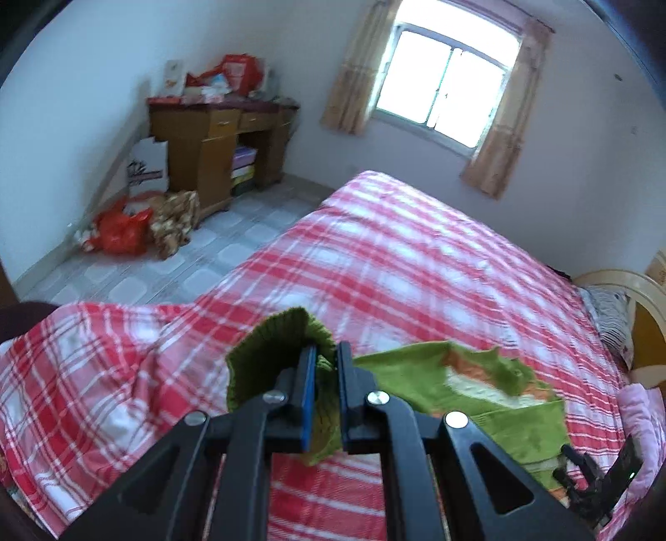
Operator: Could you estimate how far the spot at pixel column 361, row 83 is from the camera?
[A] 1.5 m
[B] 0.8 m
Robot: A
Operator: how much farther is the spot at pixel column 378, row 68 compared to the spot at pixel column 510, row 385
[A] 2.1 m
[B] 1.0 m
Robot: B
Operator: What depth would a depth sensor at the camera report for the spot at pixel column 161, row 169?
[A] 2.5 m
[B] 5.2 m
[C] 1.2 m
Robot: C
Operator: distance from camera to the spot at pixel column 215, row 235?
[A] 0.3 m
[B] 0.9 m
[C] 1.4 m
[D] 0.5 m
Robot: C
